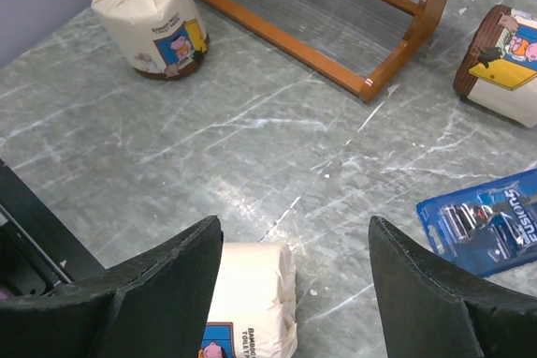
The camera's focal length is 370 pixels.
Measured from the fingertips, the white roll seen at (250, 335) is 19 centimetres away.
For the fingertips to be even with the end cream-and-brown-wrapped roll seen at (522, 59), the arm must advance 28 centimetres.
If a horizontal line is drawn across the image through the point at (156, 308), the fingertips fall above it.
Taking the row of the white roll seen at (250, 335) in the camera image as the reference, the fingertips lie above it.
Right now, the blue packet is 35 centimetres from the gripper tips.
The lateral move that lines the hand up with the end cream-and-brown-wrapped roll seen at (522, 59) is 24 centimetres right.
